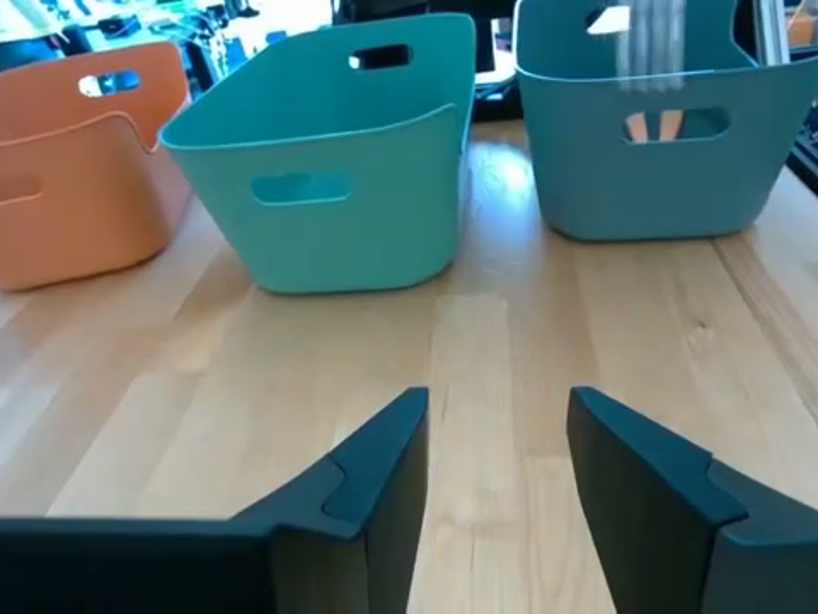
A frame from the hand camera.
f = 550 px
Query: To point the jaws dead-on at the teal bin at (339,154), how much should they move horizontally and vertically in the gripper's frame?
(a) left: 0.069 m, up: 0.034 m (b) left: 0.069 m, down: 0.034 m (c) right: 0.069 m, up: 0.034 m (d) right: 0.069 m, down: 0.034 m
Result: (a) left: 0.069 m, up: 0.034 m
Query: Would the gripper still be short of the teal bin at (339,154) after advancing 0.5 m in the direction it points?
(a) Yes (b) No
Result: (b) No
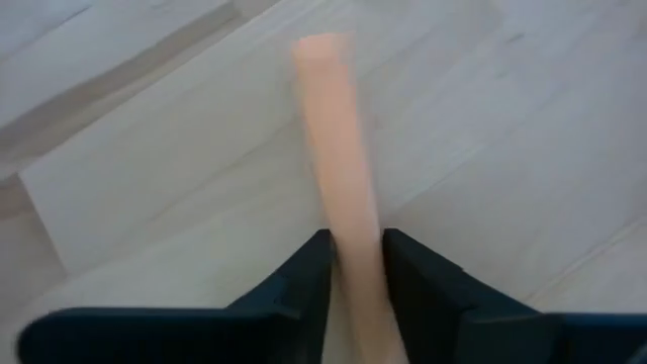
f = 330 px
Query: To point the jaws dead-on at the orange-tan handle at (339,161), how much should they move horizontally and vertically in the gripper's frame?
(a) left: 0.006 m, down: 0.025 m (b) left: 0.006 m, up: 0.025 m
Result: (b) left: 0.006 m, up: 0.025 m
